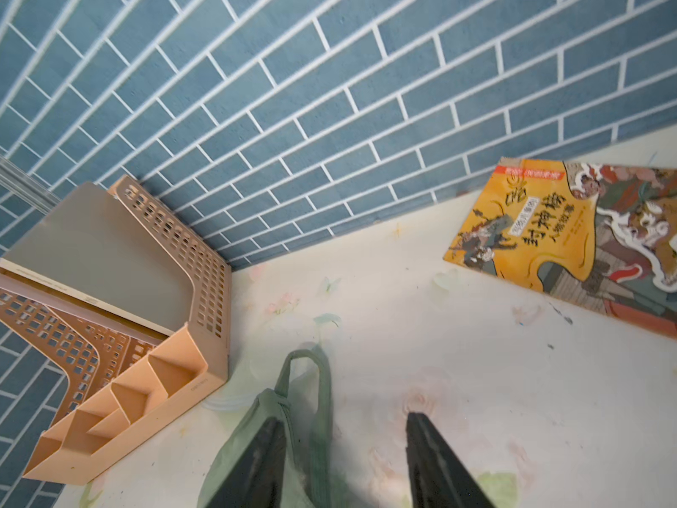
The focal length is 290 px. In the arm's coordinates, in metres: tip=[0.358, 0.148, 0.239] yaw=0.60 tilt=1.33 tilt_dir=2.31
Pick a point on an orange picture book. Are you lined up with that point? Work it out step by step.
Orange picture book: at (587, 245)
Going straight down, the gripper lands: below the picture
Offset right in the picture ~ 0.190 m
Offset up in the picture ~ 0.209 m
Picture right, in the arm's axes = (cos(yaw), sin(yaw)) = (cos(0.60), sin(0.60)) = (0.825, 0.565)
Picture up, in the arm's axes = (-sin(yaw), cos(yaw)) = (-0.565, 0.825)
Move = offset right * picture right + offset up * picture up = 0.190 * (0.825, 0.565) + 0.209 * (-0.565, 0.825) = (0.039, 0.280) m
New position = tip + move = (0.358, 0.148) + (0.039, 0.280) = (0.397, 0.428) m
Distance to move = sqrt(0.039**2 + 0.280**2) = 0.283 m
Lined up (within 0.02 m)? 0.283 >= 0.02, so no
